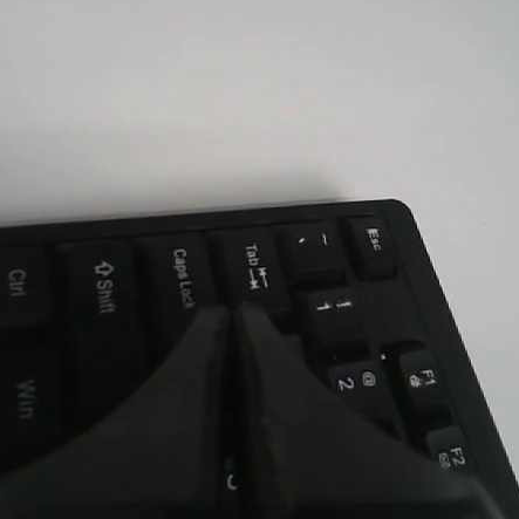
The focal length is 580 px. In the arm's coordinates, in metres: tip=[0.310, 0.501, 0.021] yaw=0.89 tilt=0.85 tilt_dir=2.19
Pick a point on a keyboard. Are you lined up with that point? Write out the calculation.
Keyboard: at (19, 332)
Where the gripper would land if lowered vertically: (188, 398)
Offset right in the picture: about -0.043 m
Offset up in the picture: about 0.009 m
Picture right, in the arm's axes = (cos(yaw), sin(yaw)) = (cos(0.89), sin(0.89)) = (0.629, 0.777)
Picture up, in the arm's axes = (-sin(yaw), cos(yaw)) = (-0.777, 0.629)
Move = offset right * picture right + offset up * picture up = -0.043 * (0.629, 0.777) + 0.009 * (-0.777, 0.629) = (-0.034, -0.028) m
Goal = tip + move = (0.310, 0.501) + (-0.034, -0.028) = (0.276, 0.473) m
Length of the move = sqrt((-0.034)^2 + (-0.028)^2) = 0.044 m
Lined up (within 0.02 m)? 0.044 >= 0.02, so no
